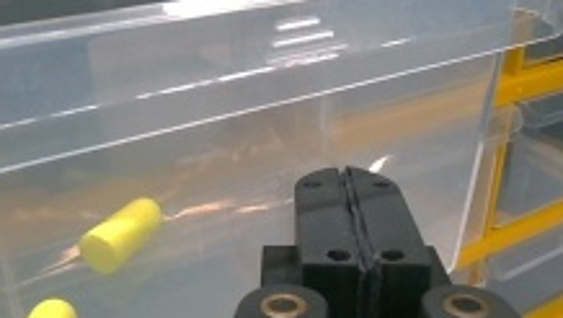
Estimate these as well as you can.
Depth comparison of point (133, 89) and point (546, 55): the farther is point (546, 55).
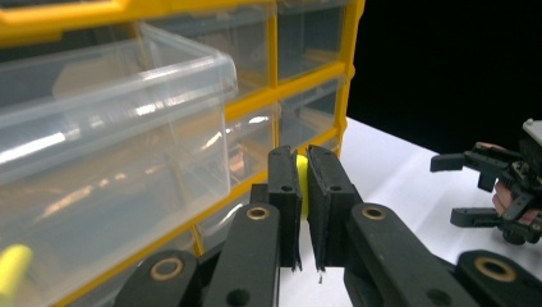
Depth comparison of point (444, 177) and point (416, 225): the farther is point (444, 177).
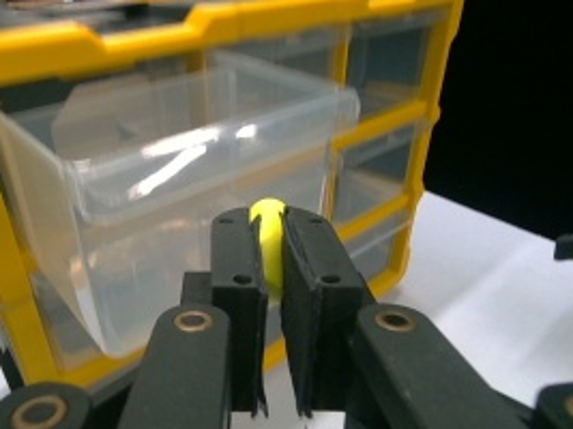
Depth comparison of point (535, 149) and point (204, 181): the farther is point (535, 149).
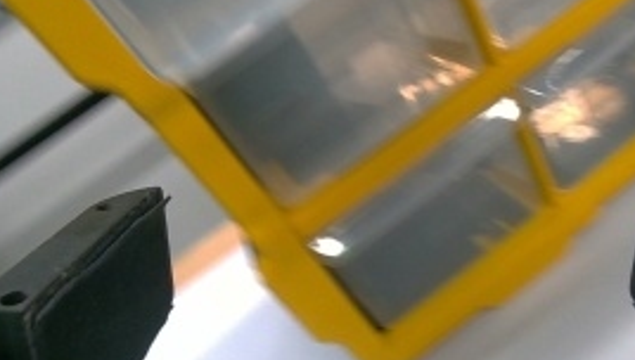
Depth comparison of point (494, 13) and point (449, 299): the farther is point (449, 299).
